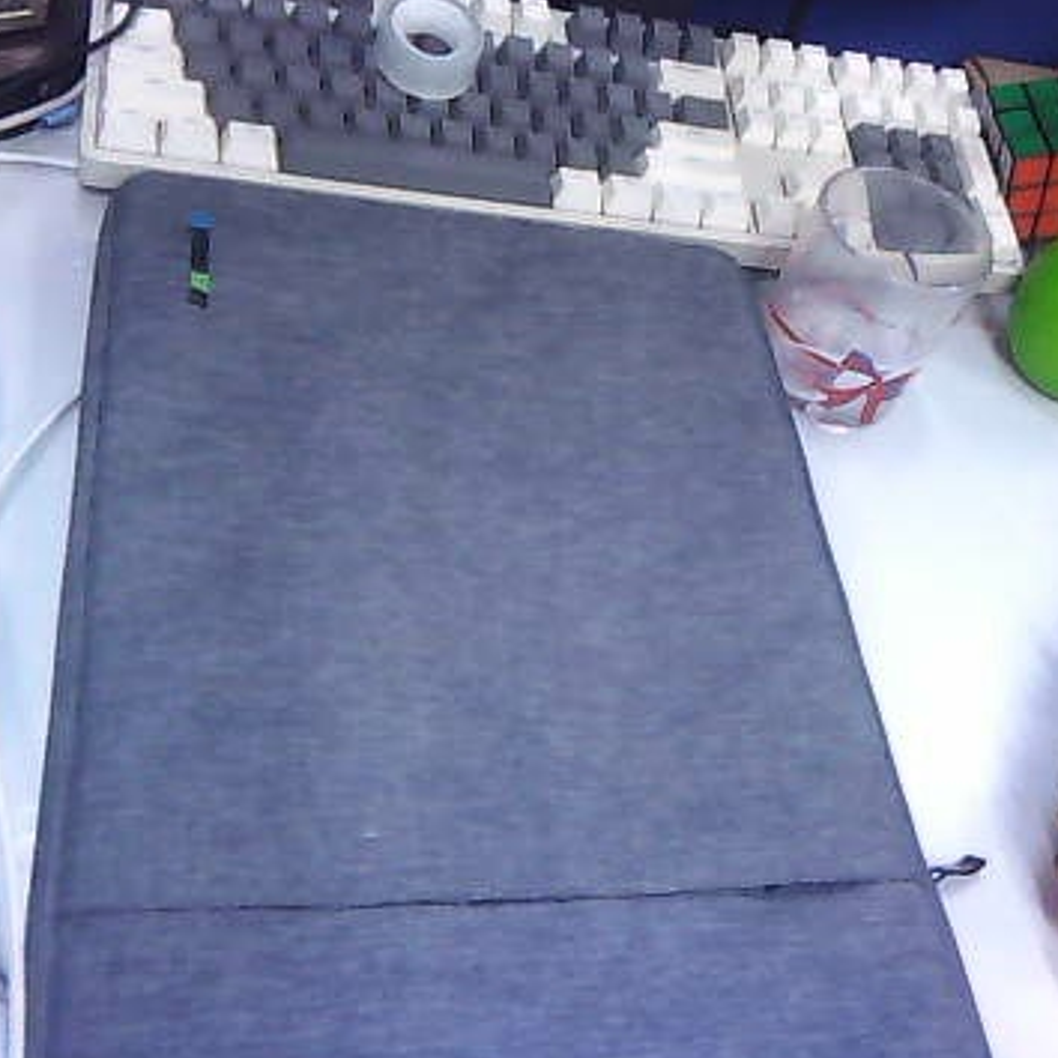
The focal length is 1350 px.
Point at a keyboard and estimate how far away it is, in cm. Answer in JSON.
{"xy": [599, 118], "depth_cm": 62.8}
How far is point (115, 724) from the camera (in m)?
0.40
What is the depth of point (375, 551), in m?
0.47
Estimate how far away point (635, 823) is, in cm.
43.5
